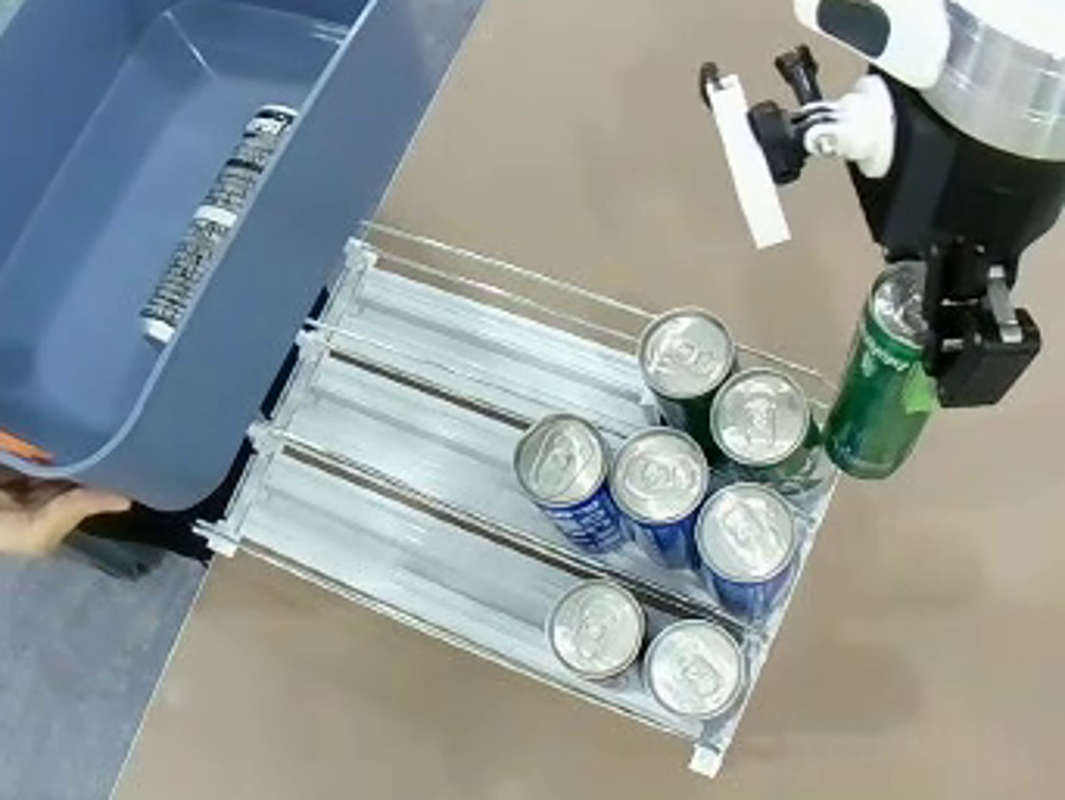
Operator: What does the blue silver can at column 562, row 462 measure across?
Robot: roughly 1.6 inches
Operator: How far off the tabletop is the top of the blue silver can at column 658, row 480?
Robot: roughly 5.8 inches
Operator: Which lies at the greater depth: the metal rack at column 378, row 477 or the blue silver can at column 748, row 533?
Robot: the metal rack
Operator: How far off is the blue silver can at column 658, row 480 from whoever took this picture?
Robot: roughly 22.4 inches
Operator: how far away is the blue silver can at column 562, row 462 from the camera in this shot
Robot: roughly 23.1 inches
